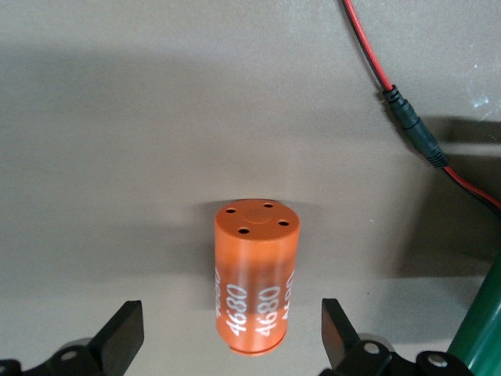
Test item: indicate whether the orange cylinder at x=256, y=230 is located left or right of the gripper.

right

